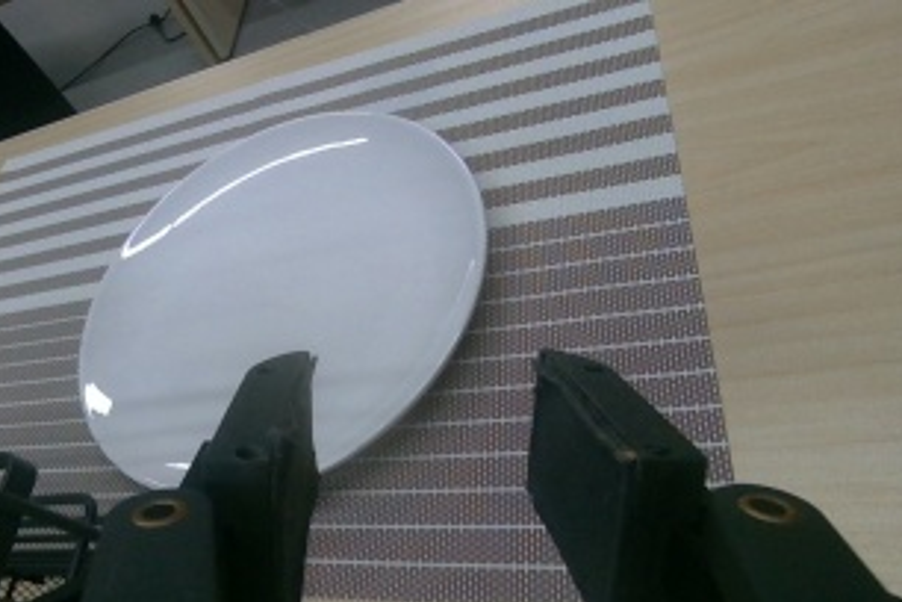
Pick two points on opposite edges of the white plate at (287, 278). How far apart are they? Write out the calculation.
True size ≈ 19.7 cm
Edge pixels: (120, 469), (443, 145)
Size in pixels = √((443 - 120)² + (469 - 145)²) = 457 px
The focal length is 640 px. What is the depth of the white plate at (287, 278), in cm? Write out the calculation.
Distance from the camera = focal length · true size / size in pixels = 640 · 19.7 / 457 = 27.6 cm
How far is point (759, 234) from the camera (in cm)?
22.5
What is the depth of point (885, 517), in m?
0.17
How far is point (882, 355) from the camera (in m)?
0.19
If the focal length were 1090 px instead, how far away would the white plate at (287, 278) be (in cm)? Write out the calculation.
Distance from the camera = focal length · true size / size in pixels = 1090 · 19.7 / 457 = 47.0 cm
